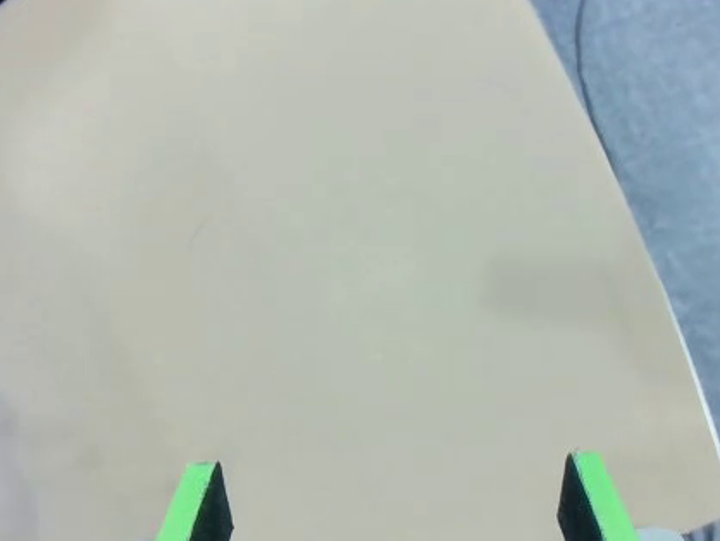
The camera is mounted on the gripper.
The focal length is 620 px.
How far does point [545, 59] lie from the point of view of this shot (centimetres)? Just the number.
35.4
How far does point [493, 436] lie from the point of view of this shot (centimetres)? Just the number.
37.8
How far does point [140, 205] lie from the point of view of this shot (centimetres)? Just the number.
42.8
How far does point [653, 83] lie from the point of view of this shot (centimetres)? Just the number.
115.2
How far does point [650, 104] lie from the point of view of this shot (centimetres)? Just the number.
115.6
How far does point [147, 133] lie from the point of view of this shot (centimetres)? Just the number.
42.3
